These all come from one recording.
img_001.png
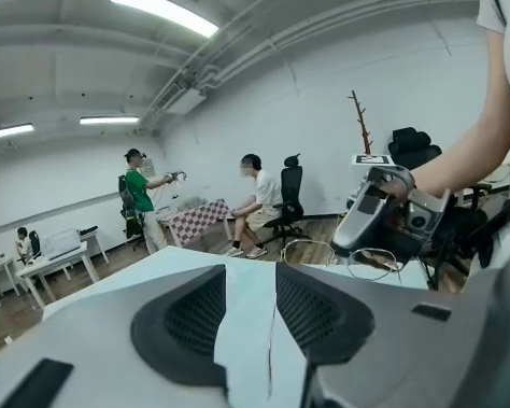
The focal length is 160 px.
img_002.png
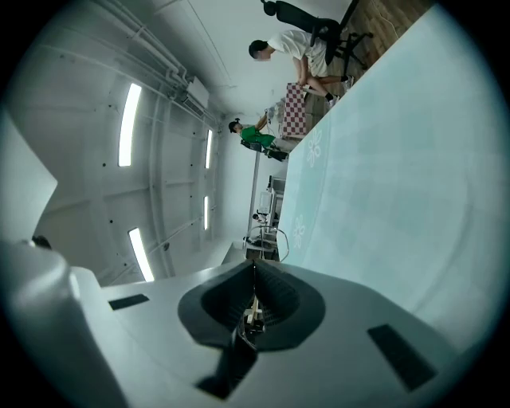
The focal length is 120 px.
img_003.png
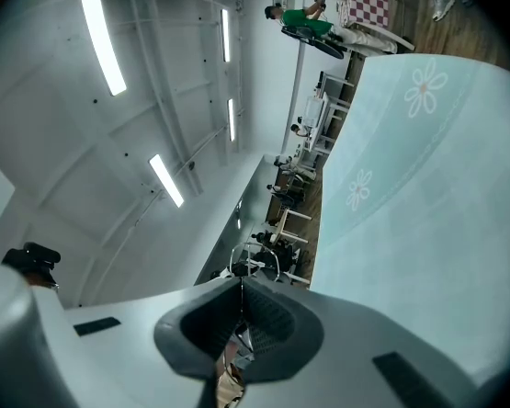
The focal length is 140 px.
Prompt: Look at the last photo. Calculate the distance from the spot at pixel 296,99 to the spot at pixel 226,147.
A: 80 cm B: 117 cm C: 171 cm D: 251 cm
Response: D: 251 cm

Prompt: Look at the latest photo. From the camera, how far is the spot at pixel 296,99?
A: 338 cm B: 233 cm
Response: A: 338 cm

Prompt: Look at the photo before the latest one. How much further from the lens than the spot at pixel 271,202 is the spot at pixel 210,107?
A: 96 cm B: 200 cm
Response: A: 96 cm

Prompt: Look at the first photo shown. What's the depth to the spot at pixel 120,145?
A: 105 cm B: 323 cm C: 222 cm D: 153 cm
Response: B: 323 cm

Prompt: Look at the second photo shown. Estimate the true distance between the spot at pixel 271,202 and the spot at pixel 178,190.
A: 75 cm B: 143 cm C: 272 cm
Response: C: 272 cm

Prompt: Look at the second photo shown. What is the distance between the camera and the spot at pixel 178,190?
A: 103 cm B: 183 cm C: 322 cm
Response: C: 322 cm

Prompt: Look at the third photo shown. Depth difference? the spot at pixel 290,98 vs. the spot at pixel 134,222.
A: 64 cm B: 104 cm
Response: B: 104 cm

